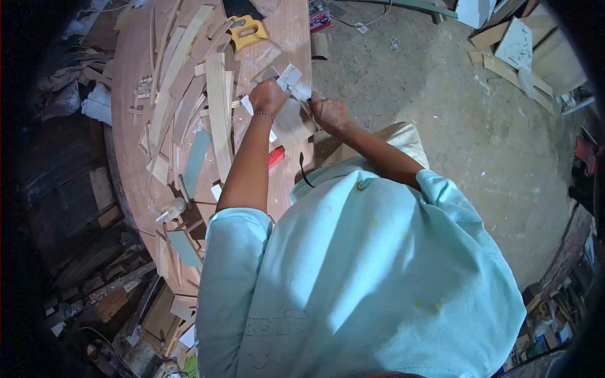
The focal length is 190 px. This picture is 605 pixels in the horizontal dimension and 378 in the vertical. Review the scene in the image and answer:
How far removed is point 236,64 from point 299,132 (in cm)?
28.9

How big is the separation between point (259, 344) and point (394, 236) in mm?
170

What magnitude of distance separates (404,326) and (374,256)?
3.05 inches

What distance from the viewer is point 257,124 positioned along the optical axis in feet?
1.045

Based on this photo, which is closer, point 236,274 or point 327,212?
point 236,274

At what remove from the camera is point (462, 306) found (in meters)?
0.100

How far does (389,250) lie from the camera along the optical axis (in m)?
0.183

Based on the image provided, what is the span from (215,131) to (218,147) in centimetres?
5.0

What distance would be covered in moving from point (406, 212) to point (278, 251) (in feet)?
0.493

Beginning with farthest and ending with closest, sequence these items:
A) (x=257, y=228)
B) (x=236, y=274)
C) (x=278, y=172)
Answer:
(x=278, y=172) > (x=257, y=228) > (x=236, y=274)

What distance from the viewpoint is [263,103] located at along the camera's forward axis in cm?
34.6

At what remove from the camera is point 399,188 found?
235mm

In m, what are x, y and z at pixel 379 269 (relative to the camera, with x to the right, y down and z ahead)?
(0.065, 0.072, 0.171)

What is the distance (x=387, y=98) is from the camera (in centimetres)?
103.0

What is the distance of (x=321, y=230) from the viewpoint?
208mm

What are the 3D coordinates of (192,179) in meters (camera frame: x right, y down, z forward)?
(-0.445, -0.060, 0.615)

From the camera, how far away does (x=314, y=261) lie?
0.187 metres

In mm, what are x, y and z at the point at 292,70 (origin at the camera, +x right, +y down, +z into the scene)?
(-42, -254, 334)

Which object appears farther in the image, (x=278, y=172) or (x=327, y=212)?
(x=278, y=172)

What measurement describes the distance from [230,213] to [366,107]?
1.116 metres

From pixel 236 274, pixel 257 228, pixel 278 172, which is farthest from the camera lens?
pixel 278 172

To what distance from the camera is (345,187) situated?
267mm
